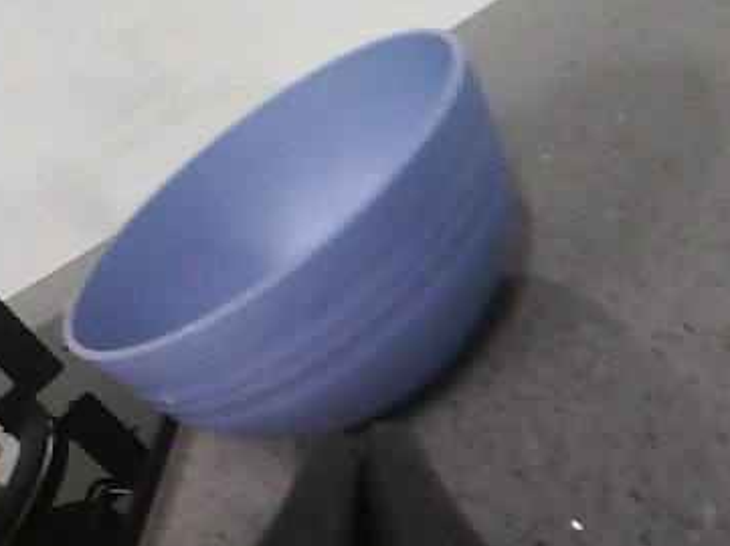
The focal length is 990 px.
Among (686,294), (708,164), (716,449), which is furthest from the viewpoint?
(708,164)

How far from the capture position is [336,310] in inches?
9.37

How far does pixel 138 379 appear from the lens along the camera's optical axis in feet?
0.849

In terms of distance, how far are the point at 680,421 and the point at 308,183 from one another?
0.580 ft

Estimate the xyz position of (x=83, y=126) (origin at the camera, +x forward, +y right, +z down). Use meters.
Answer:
(0.610, -0.174, -0.091)

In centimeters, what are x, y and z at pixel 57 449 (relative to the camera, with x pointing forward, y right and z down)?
(40.8, -12.5, 7.2)

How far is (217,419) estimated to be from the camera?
268mm

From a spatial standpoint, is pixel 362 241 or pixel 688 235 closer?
pixel 362 241

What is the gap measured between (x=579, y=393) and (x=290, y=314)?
7.8cm

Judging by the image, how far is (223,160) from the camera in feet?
1.177

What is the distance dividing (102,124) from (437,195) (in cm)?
41.4

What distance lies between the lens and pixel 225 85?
1.945 feet

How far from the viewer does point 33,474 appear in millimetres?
391

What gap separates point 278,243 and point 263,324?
0.127 metres

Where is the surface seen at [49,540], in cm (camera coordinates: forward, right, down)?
(36.3, -11.4, 9.6)

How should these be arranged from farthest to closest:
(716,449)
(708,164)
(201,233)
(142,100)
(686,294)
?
(142,100), (201,233), (708,164), (686,294), (716,449)

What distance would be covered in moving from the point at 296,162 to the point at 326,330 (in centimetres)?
13.3

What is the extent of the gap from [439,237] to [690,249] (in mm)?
75

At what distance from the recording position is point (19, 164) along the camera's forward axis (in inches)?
24.67

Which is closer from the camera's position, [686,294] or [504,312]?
[686,294]

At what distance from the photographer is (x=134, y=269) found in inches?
13.35

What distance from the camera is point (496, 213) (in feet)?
0.882
